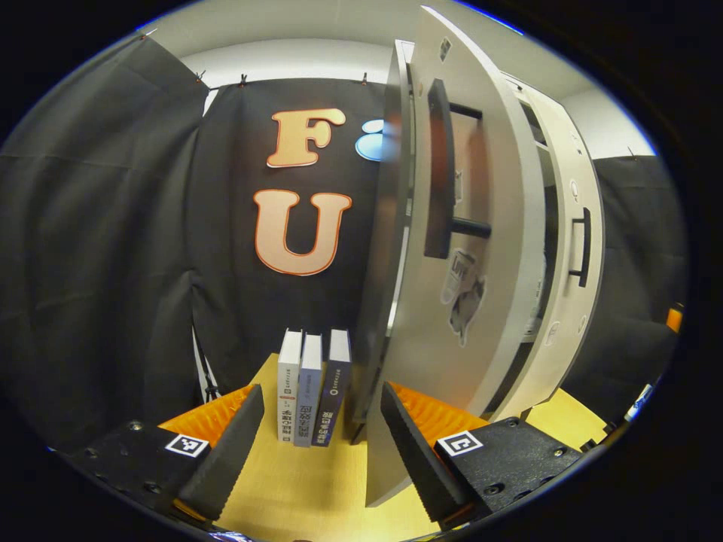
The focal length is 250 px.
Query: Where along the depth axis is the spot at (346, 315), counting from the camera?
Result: I'd say 31 inches.
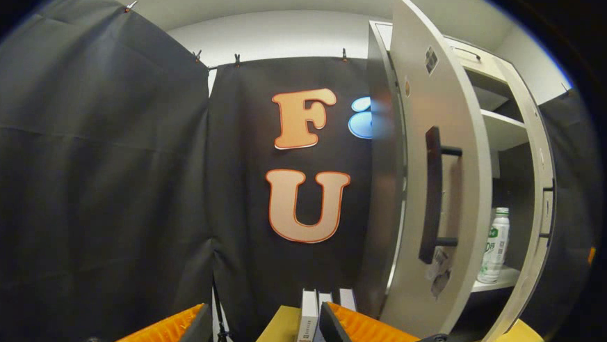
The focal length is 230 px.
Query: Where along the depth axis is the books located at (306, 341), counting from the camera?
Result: I'd say 13 inches.
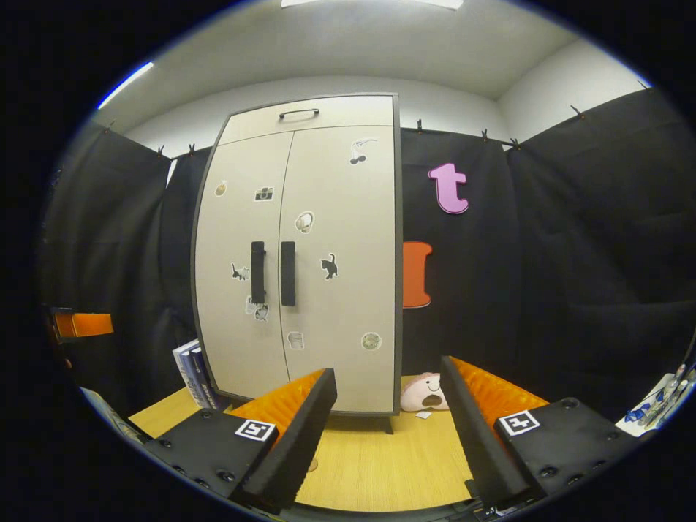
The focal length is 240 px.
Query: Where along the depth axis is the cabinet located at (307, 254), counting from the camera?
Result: I'd say 20 inches.
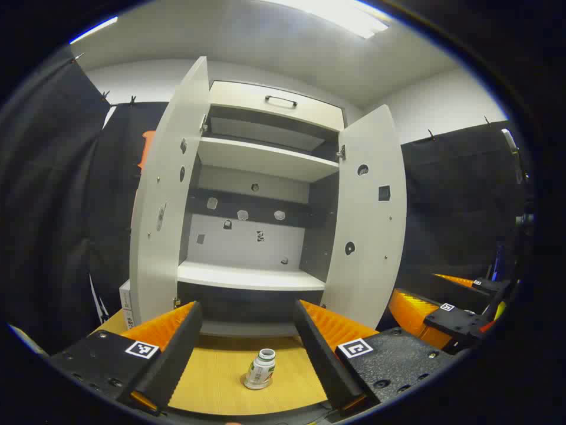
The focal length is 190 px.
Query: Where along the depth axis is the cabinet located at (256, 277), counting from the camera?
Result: I'd say 23 inches.
